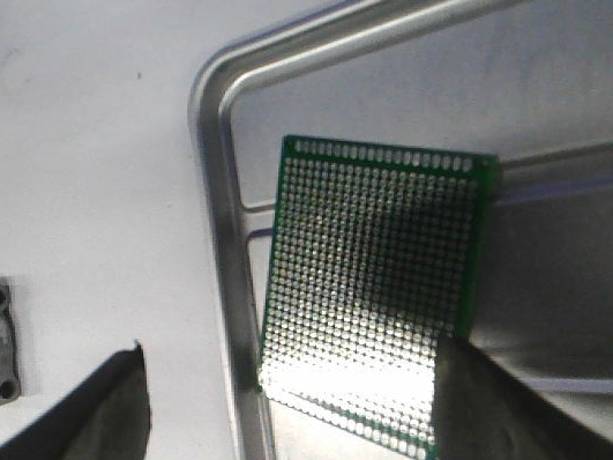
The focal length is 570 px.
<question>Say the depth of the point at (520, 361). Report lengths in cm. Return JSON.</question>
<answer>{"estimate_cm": 13.7}</answer>
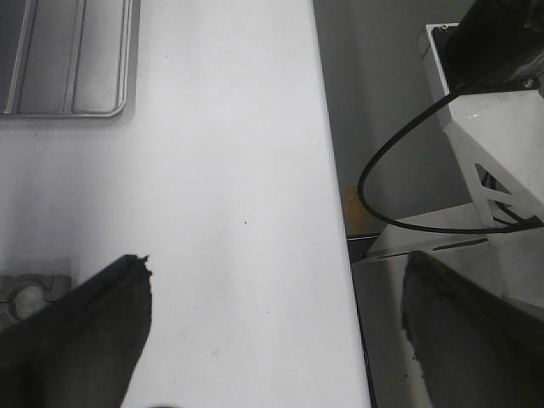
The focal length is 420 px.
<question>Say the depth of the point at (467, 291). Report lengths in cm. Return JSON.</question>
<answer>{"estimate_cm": 8.9}</answer>
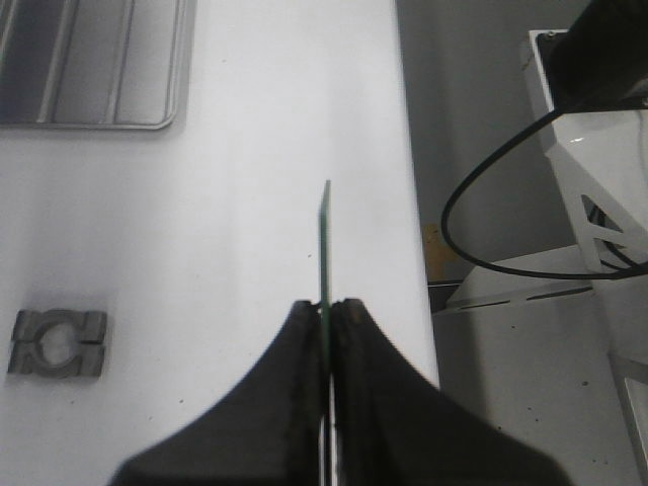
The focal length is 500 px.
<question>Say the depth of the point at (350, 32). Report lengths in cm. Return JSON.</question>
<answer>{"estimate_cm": 42.1}</answer>
